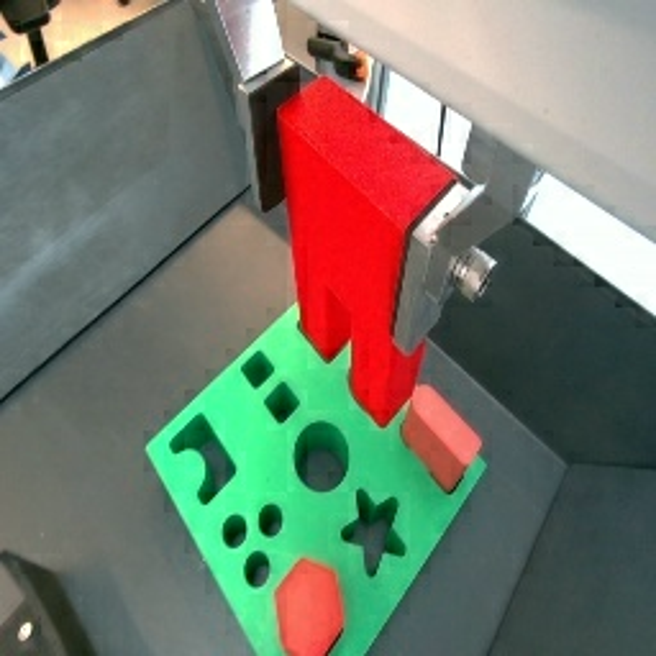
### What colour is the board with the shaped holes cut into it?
Green

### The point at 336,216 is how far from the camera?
0.138 m

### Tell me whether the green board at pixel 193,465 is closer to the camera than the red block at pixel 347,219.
no

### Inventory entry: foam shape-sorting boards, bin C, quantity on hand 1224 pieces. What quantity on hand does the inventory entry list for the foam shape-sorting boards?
The entry lists 1224 pieces on hand.

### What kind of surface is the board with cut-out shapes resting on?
It rests on a plain dark grey surface with raised grey sides around it.

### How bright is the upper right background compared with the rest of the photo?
The upper right background has very bright, washed-out patches, while the grey surfaces are much darker.

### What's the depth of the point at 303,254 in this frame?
0.172 m

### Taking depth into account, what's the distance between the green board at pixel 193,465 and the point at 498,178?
0.344 m

